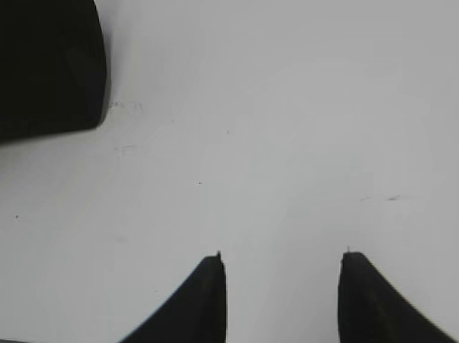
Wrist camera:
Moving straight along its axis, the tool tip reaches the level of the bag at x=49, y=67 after 28.3 cm.
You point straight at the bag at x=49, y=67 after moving 18.8 cm to the left and 2.0 cm up.
